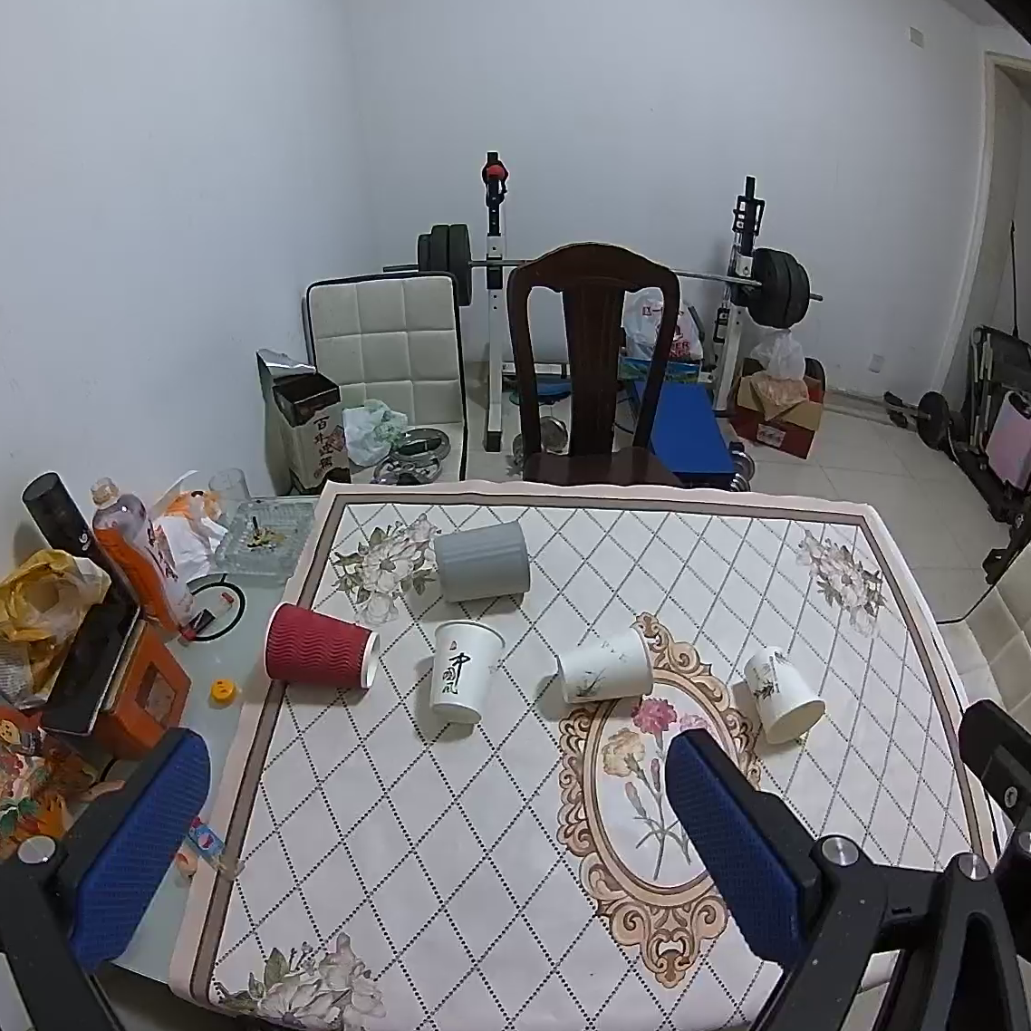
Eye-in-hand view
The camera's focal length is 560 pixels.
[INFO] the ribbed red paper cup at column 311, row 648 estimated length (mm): 115
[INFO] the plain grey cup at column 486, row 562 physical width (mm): 100
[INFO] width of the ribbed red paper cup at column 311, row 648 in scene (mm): 69
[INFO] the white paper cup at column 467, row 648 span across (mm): 58
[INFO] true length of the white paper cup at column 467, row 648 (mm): 100
